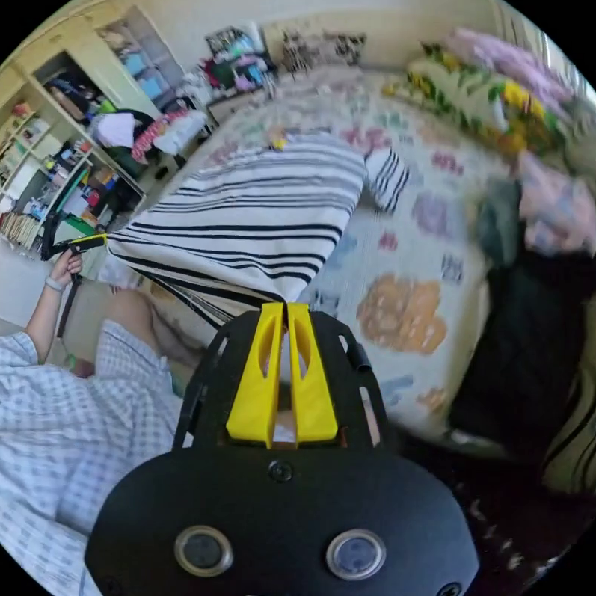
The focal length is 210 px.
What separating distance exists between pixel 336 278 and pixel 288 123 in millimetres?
992

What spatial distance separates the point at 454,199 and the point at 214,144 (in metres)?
1.289

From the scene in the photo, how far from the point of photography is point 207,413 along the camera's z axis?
0.060 meters

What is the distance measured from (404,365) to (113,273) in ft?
3.499

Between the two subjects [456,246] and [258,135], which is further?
[258,135]

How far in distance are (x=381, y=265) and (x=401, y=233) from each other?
0.396 feet

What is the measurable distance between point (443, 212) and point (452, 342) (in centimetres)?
37.7

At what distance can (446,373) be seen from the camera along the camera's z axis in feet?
1.215

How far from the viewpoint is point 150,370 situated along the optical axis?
45.0 cm

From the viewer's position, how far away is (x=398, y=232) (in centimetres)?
51.6

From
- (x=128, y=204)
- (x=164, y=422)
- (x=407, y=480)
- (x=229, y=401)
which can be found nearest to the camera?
(x=407, y=480)

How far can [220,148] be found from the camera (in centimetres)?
97.7

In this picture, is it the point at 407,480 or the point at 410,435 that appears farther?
the point at 410,435

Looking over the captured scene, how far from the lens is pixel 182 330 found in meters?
0.588

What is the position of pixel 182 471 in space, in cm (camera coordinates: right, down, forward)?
(-3.0, 4.6, 3.8)

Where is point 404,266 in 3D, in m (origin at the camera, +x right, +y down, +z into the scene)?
(0.263, -0.079, 0.478)

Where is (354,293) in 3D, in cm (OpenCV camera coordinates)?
(13.4, -1.2, 48.4)

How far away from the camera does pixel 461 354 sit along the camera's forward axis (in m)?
0.375

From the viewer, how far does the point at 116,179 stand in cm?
166.4

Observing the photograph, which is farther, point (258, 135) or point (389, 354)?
point (258, 135)

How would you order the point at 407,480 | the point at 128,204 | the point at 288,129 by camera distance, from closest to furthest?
the point at 407,480, the point at 288,129, the point at 128,204

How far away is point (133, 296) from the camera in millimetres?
621

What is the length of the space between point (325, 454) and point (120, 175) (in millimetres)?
3061
